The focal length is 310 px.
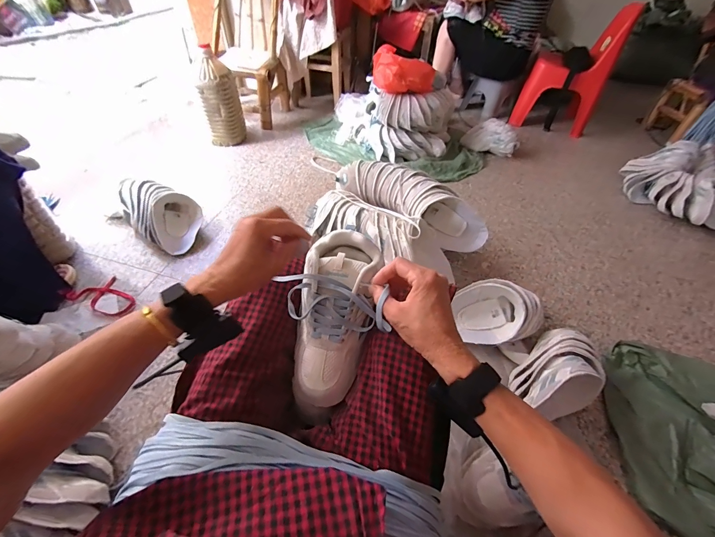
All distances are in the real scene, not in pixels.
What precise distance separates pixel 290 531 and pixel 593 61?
212.4 cm

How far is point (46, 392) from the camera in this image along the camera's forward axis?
9.82 inches

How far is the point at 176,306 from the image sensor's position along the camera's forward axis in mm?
313

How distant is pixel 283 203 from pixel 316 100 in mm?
1051

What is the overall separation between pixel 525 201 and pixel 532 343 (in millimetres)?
730

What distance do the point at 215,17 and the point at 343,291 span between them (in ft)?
6.324

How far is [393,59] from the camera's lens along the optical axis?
1.273 meters

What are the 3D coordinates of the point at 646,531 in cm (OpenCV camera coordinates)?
(20.6, 18.7, 22.5)

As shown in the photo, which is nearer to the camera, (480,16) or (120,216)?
(120,216)

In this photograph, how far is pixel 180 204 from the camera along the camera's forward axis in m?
1.149

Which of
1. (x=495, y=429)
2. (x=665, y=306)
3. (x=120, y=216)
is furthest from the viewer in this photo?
(x=120, y=216)

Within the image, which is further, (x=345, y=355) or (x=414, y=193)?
(x=414, y=193)

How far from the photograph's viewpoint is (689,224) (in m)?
1.225

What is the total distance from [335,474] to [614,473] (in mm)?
768

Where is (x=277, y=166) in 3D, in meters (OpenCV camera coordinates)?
(-0.375, -0.478, 1.479)

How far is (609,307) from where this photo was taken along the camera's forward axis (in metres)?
0.986

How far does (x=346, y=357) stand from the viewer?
43.4 cm

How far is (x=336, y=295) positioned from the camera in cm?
43.3

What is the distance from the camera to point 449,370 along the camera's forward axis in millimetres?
319

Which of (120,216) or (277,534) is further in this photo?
(120,216)

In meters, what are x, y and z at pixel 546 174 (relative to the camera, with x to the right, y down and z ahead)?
(0.898, -0.448, 1.494)

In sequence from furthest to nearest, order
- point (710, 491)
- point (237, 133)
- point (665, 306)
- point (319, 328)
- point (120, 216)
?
point (237, 133) > point (120, 216) > point (665, 306) > point (710, 491) > point (319, 328)

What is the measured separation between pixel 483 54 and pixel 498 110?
0.331 metres
